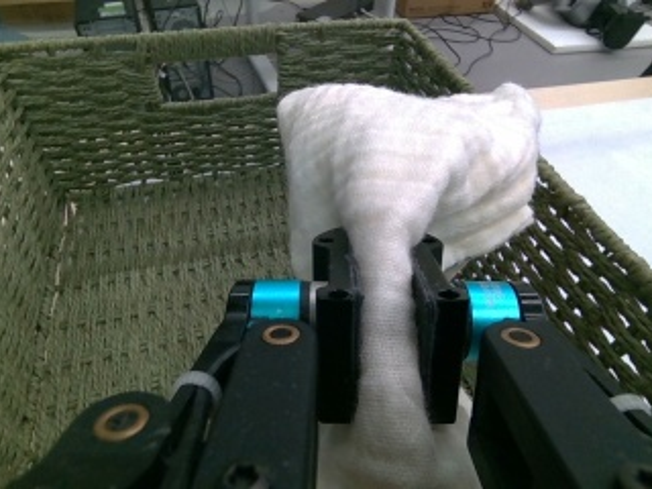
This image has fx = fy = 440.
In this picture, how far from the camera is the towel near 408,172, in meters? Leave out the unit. 0.112
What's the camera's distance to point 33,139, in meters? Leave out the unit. 0.281
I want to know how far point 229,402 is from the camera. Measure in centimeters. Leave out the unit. 5.6
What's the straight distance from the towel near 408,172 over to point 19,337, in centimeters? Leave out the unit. 21.7
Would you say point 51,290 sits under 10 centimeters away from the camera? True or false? false
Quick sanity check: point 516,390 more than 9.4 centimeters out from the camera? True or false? false
